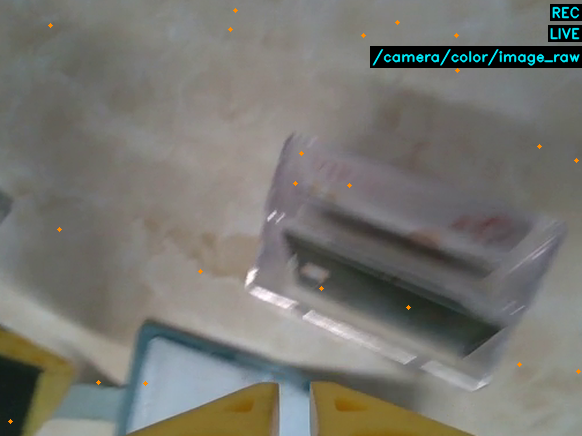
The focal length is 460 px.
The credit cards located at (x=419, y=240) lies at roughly 7.4 inches from the camera.
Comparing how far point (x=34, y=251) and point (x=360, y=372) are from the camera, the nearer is point (x=360, y=372).
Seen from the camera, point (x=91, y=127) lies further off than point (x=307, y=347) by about 1.6 inches.
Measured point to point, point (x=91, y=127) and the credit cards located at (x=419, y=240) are 8.0 inches apart.
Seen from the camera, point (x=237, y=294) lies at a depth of 9.6 inches.
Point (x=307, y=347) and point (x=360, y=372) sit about 1.2 inches from each other.
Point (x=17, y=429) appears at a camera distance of 7.4 inches.
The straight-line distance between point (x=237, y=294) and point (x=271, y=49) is 5.2 inches.
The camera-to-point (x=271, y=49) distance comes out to 9.7 inches.
